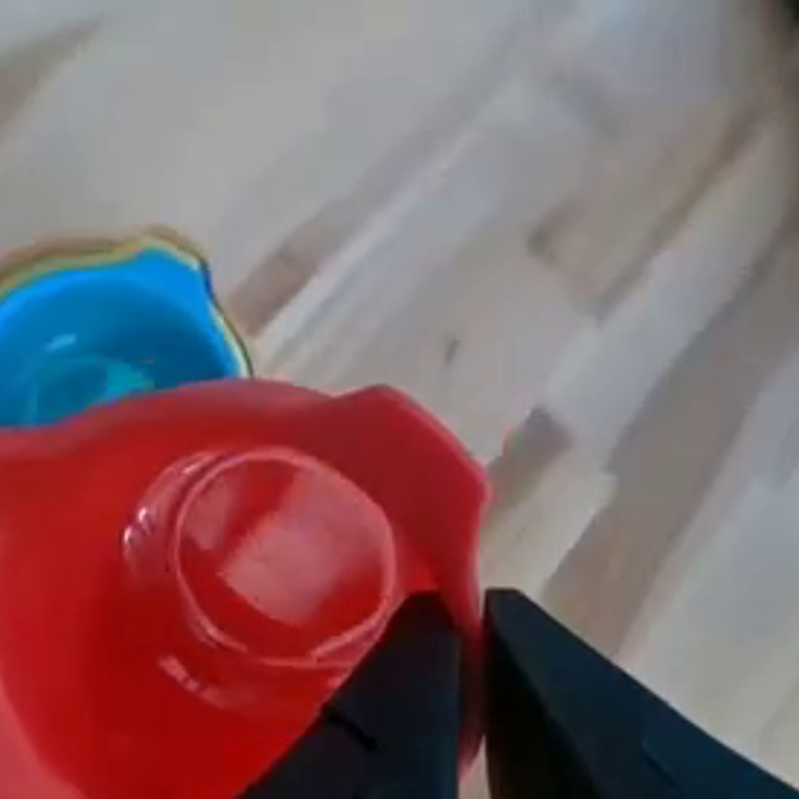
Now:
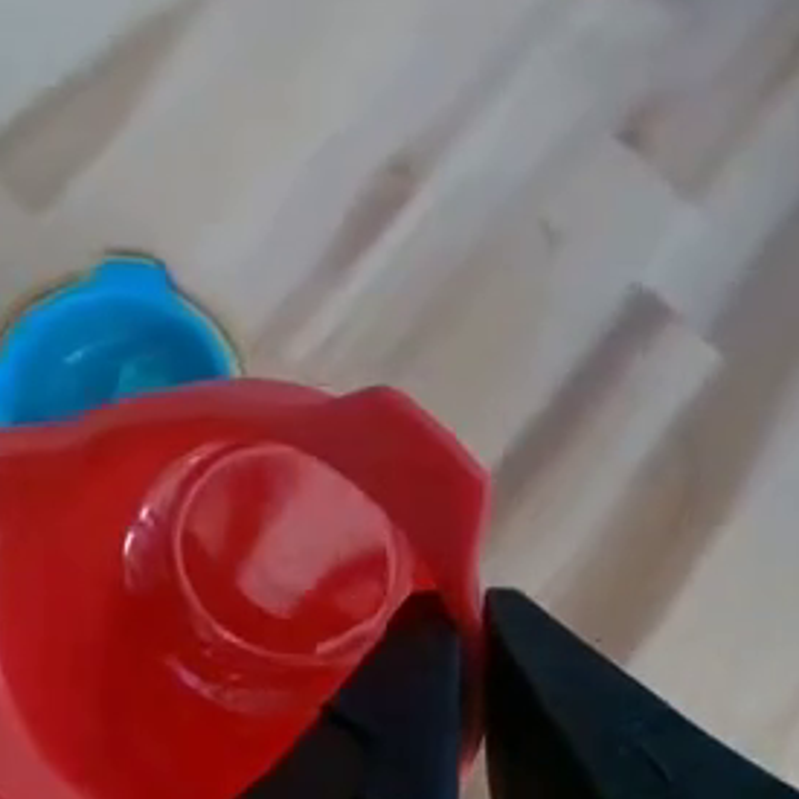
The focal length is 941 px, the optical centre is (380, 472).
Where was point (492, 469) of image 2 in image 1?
hidden
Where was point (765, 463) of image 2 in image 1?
[654, 606]
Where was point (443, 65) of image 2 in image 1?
[348, 144]
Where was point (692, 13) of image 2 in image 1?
[612, 124]
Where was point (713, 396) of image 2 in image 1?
[606, 531]
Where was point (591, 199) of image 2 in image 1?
[495, 307]
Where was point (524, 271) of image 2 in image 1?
[418, 379]
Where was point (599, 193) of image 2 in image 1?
[504, 302]
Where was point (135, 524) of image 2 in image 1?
moved
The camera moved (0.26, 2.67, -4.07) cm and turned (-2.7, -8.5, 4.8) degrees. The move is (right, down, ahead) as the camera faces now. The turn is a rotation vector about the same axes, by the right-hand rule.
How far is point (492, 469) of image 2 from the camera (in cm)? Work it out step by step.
In image 1: hidden, so can't triangulate
Depth ≈ 35.3 cm
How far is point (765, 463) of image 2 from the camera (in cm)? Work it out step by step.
In image 1: (654, 606)
Lens distortion: small
Without the rotation = (654, 606) rotated by (2.7, 8.5, -4.8) degrees = (821, 537)
Parallax in y = 537 - 463 = 74 px
Pixels from centre = 537 - 472 = 65 px
Depth = (focal length * move down - pixels from centre * move ahead) / parallax = (941 * 2.67 - 65 * (-4.07)) / 74 = (2512.47 - (-264.55)) / 74 = 2777.02 / 74 = 37.5 cm
